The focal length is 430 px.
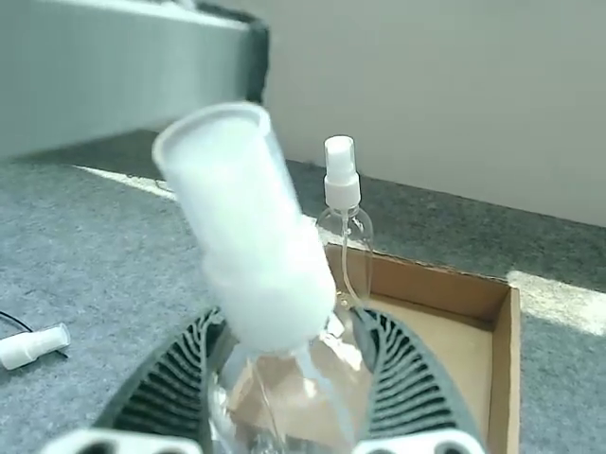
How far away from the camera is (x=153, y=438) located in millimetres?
72

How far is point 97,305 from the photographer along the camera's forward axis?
354 mm

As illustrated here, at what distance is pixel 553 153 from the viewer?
40.1cm

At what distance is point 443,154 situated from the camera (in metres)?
0.450

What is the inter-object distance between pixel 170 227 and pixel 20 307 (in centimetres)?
14.4

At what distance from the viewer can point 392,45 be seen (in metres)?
0.412

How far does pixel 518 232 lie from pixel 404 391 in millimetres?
377

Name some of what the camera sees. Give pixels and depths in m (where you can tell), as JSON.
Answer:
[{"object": "loose sprayer", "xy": [33, 344], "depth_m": 0.303}, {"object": "clear bottle", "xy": [284, 397]}]

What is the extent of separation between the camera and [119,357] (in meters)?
0.312

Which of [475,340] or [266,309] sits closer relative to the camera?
[266,309]

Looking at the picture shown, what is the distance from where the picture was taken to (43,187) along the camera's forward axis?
50.4cm

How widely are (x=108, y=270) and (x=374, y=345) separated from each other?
34.7cm

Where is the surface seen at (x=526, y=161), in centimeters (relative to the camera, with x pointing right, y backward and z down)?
(20.7, -41.6, -6.5)

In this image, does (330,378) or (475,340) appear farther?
(475,340)

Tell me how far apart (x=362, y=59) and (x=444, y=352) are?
0.292 metres

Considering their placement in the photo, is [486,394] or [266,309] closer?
[266,309]

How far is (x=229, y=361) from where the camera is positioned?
100mm

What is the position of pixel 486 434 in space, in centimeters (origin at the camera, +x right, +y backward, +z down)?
(10.4, -25.9, 12.5)
